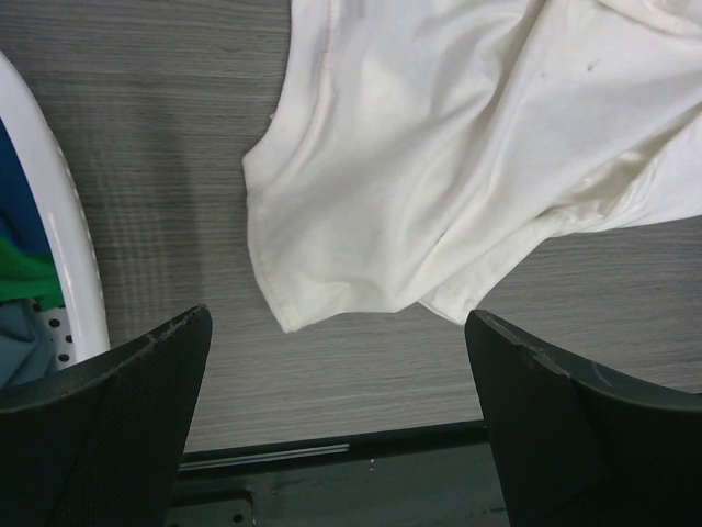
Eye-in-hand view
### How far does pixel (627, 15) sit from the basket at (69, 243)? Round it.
It's about 35 centimeters.

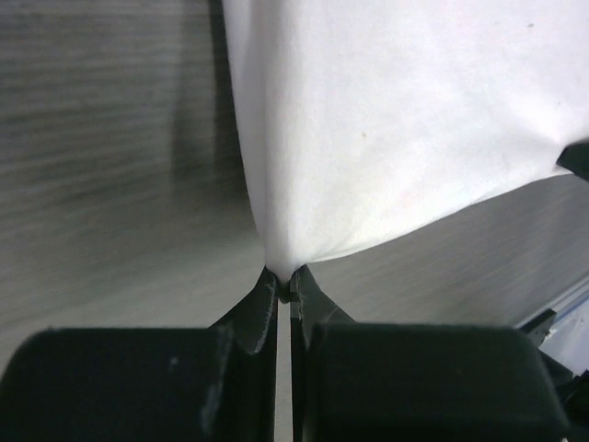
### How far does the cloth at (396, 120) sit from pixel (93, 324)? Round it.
It's about 15 centimeters.

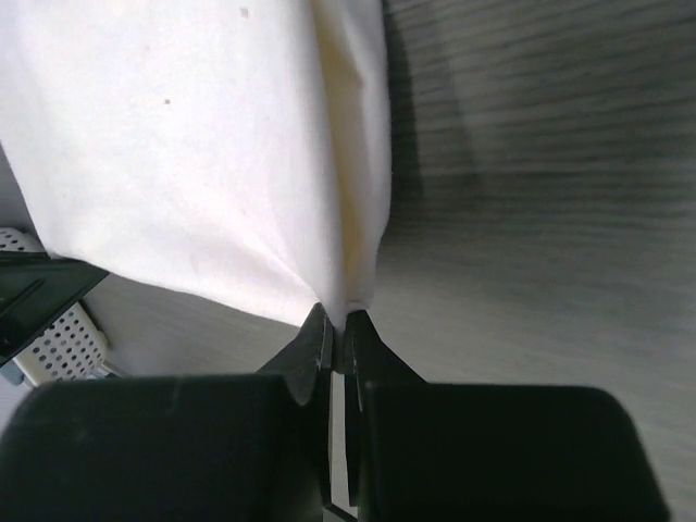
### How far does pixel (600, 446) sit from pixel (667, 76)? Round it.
It's about 9 centimeters.

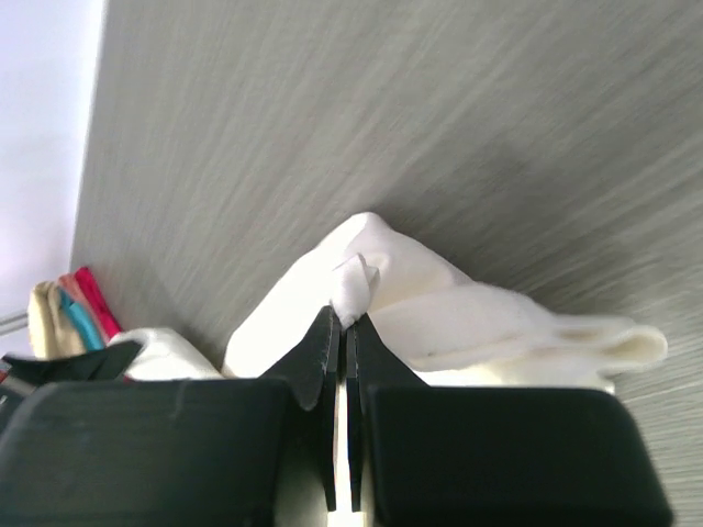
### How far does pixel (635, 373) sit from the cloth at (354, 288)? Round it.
It's about 14 centimeters.

